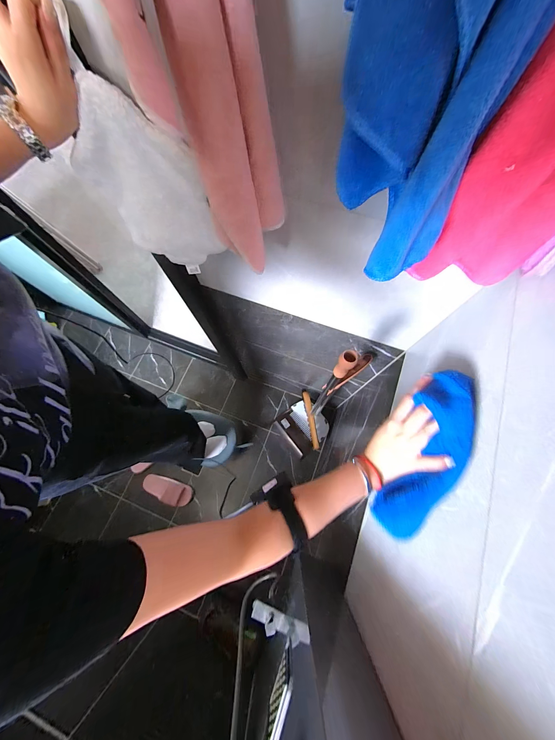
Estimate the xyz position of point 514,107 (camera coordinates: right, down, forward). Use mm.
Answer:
(156, -173, 165)

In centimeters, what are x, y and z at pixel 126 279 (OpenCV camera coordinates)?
(-103.5, -62.5, 172.7)

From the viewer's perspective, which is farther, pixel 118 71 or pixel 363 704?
pixel 363 704

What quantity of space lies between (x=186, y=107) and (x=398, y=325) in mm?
457

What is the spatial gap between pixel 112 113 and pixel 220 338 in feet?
2.37

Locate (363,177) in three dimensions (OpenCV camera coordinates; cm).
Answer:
(7.7, -17.1, 22.4)

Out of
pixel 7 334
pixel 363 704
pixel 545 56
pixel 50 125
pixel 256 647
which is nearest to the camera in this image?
pixel 545 56

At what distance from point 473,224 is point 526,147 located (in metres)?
0.06

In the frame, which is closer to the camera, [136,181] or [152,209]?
[136,181]

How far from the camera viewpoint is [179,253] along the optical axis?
47.4 cm

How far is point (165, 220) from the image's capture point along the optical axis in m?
0.42

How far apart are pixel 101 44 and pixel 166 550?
0.54 meters

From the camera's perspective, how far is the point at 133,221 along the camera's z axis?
42.1 cm

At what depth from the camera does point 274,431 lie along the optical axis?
138.2cm

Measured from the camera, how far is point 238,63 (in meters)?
0.20

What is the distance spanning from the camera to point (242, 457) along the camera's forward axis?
4.407ft

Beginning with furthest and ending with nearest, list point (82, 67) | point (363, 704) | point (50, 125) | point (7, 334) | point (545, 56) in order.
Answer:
point (363, 704)
point (50, 125)
point (82, 67)
point (7, 334)
point (545, 56)

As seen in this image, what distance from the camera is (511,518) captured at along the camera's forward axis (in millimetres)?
198

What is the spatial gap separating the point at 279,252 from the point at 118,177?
258mm

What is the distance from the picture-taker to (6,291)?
0.22 metres

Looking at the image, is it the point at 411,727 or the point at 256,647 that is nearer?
the point at 411,727

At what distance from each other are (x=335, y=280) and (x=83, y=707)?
120.1 centimetres

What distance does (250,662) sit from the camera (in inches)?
35.32
